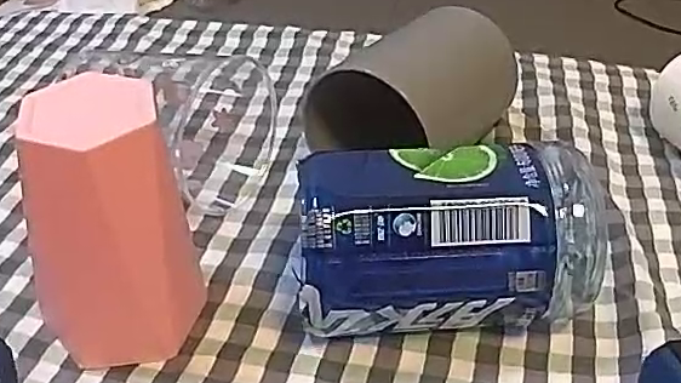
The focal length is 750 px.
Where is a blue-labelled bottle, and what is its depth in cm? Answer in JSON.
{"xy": [475, 235], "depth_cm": 24.8}
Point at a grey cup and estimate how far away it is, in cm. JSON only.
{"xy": [435, 81], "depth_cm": 32.7}
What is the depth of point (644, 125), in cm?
41.3
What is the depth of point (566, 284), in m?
0.248
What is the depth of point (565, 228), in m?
0.248
